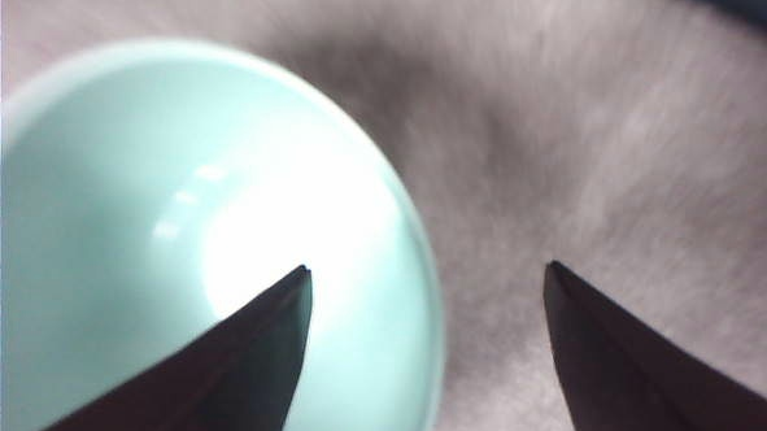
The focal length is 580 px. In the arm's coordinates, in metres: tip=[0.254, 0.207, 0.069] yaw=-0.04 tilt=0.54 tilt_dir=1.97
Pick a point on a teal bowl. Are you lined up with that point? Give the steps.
Teal bowl: pixel (177, 173)
Going straight down, the gripper lands at: (468, 262)
Gap right in the picture ≈ -0.082 m
Gap up in the picture ≈ 0.026 m
Picture right, in the arm's axes = (cos(yaw), sin(yaw)) = (cos(-0.04), sin(-0.04)) = (0.999, -0.040)
Picture up, in the arm's axes = (-sin(yaw), cos(yaw)) = (0.040, 0.999)
Move = gap right * picture right + gap up * picture up = -0.082 * (0.999, -0.040) + 0.026 * (0.040, 0.999) = (-0.081, 0.029) m
Goal = tip + move = (0.254, 0.207) + (-0.081, 0.029) = (0.173, 0.236) m
Distance to move = sqrt((-0.081)^2 + 0.029^2) = 0.086 m
Lined up (within 0.02 m)? 0.086 >= 0.02, so no
